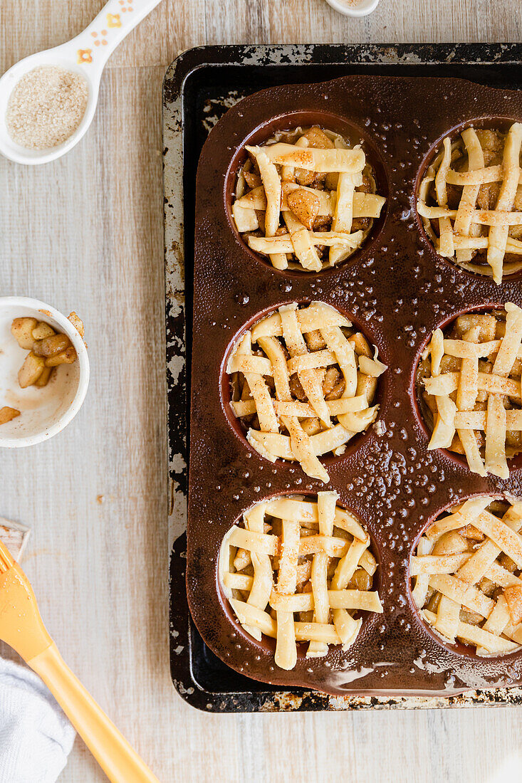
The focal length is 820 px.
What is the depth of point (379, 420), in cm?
35.5
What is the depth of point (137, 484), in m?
0.392
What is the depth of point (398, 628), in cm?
35.1
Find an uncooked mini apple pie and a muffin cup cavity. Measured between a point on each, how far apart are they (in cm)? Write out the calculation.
Uncooked mini apple pie: at (303, 384), depth ≈ 35.0 cm
Muffin cup cavity: at (268, 640), depth ≈ 35.5 cm
Gap in the image plane ≈ 11.2 cm
Depth gap = 35.5 - 35.0 = 0.5 cm
Straight-line distance = √(gap in the image plane² + depth gap²) = √(11.2² + 0.5²) = 11.2 cm
